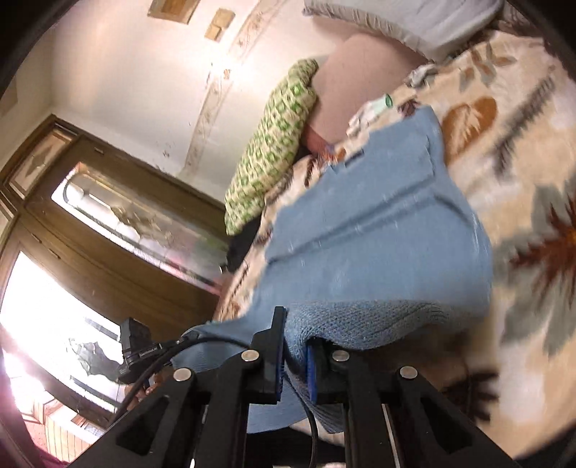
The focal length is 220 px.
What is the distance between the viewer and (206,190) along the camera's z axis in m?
1.43

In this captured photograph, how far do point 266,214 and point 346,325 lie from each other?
76.3 cm

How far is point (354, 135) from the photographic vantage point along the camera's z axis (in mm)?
533

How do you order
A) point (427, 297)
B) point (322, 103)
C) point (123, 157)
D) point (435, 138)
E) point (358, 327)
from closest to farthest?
point (358, 327) < point (427, 297) < point (435, 138) < point (322, 103) < point (123, 157)

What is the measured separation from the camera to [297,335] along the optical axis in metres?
0.10

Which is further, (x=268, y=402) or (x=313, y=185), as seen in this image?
(x=313, y=185)

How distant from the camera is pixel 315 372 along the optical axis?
7.6 cm

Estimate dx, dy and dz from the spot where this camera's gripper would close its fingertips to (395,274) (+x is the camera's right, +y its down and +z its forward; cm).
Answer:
(11.5, -1.2, 9.8)

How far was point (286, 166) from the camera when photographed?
0.73m

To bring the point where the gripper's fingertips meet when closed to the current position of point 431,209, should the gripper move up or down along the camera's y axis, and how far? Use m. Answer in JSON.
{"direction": "up", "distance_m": 0.087}

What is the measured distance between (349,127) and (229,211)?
1.880 feet

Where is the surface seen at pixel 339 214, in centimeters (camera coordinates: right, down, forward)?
(8.6, -6.9, 38.8)

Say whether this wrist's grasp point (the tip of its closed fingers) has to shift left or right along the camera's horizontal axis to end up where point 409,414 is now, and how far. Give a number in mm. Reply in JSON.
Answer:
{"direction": "right", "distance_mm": 35}

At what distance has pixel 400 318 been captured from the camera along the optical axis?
3.97 inches

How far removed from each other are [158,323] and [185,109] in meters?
1.22

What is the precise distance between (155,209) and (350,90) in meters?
1.29

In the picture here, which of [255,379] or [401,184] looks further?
[401,184]

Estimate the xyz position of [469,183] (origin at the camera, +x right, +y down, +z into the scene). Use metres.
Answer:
(0.205, -0.080, 0.184)

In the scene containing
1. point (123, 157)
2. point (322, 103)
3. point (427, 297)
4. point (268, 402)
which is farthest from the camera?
point (123, 157)

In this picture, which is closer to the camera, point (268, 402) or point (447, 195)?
point (268, 402)

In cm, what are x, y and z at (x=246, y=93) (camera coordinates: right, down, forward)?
(-21.8, -77.3, 85.0)

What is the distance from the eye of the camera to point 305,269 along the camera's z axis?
15.88 inches

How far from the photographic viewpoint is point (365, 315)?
0.331ft

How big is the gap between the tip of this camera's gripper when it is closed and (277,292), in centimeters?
32.2

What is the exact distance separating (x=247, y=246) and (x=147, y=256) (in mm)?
725

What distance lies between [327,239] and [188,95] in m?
1.15

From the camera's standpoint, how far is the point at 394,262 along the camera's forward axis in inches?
9.33
